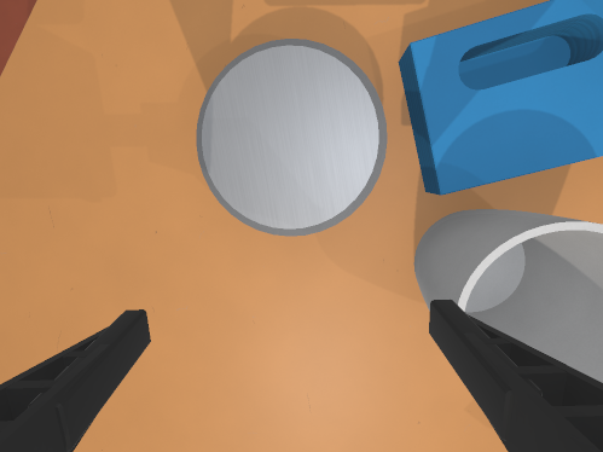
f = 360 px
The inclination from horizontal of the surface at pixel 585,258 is 88 deg.
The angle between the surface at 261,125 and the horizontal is 0 deg.
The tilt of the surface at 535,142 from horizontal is 0 deg.
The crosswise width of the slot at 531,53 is 0.018 metres.
